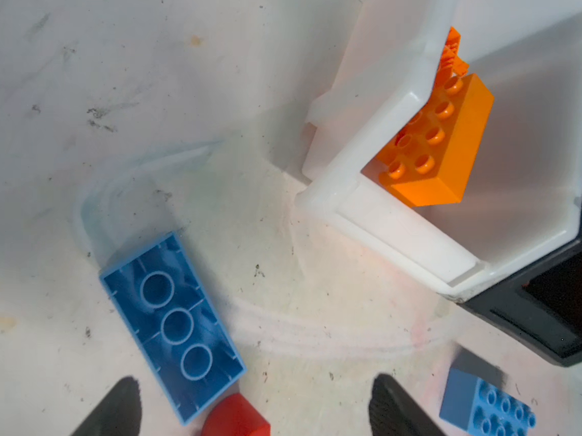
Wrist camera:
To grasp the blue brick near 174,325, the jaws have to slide left.
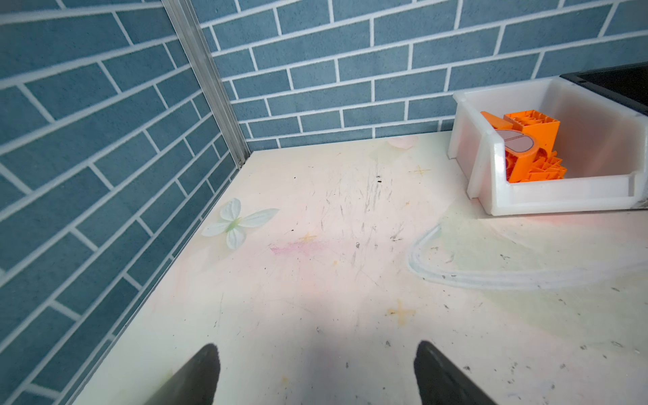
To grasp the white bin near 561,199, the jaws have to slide right.
